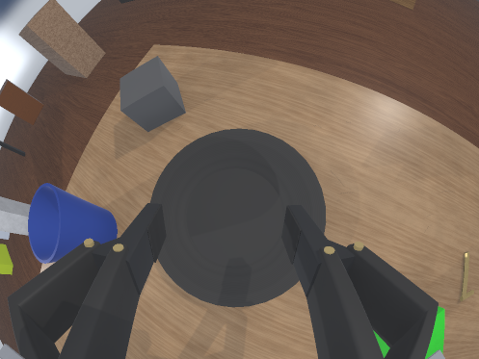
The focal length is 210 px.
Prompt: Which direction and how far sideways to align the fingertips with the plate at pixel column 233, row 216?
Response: 0.3 inches to the right

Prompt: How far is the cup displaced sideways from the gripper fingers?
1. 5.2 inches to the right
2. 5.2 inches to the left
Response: 2.

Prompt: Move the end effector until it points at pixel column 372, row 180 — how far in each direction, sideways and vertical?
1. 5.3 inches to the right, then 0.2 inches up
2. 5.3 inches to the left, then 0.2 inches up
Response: 1.

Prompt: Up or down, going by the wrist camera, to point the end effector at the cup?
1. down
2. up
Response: 1.

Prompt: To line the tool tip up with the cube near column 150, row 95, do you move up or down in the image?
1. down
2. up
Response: 2.

